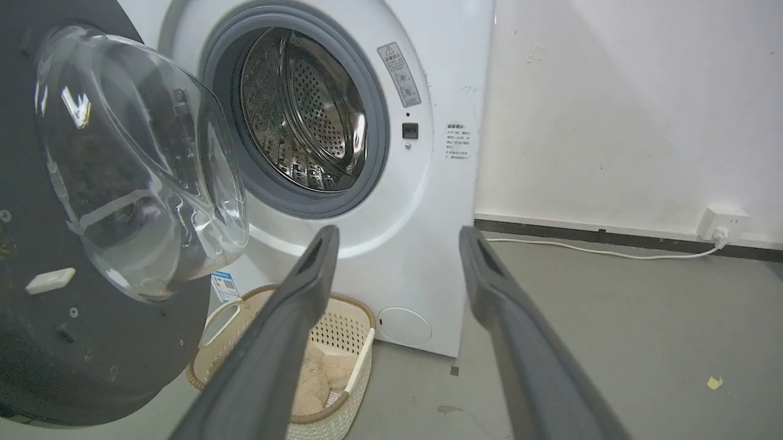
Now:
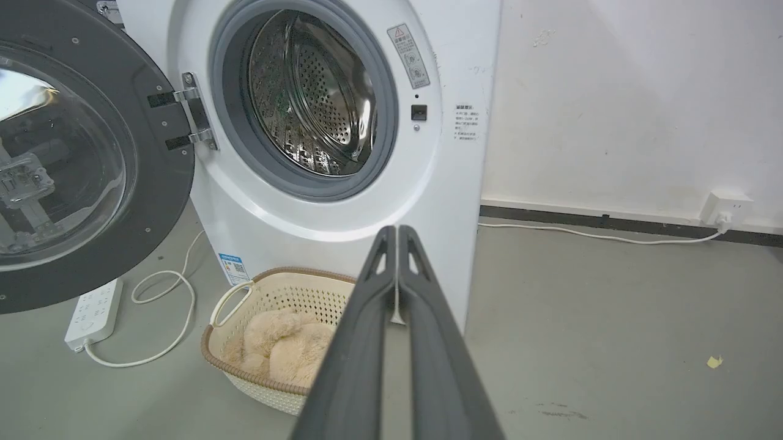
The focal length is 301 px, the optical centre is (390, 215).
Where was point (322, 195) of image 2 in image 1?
[313, 211]
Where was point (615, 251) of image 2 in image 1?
[612, 266]
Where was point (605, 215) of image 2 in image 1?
[602, 229]
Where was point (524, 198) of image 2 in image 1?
[520, 212]
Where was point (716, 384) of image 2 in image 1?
[717, 405]
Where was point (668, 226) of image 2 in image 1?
[665, 241]
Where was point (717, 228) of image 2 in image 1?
[714, 243]
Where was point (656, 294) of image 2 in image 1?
[654, 311]
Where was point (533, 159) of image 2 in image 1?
[528, 174]
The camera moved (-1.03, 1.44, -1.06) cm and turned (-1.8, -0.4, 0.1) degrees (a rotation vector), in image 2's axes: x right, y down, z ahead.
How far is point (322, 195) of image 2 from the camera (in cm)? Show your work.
In image 1: (313, 211)
Lens distortion: small
Without the rotation = (313, 211) rotated by (1.8, 0.4, -0.1) degrees = (315, 202)
Parallax in x = 315 − 322 = -7 px, too small to triangulate
Depth by eye ≈ 56.3 cm
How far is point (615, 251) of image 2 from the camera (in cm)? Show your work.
In image 1: (612, 266)
Lens distortion: small
Without the rotation = (612, 266) rotated by (1.8, 0.4, -0.1) degrees = (614, 256)
Parallax in y = 256 − 251 = 5 px, too small to triangulate
Depth by eye ≈ 86.9 cm
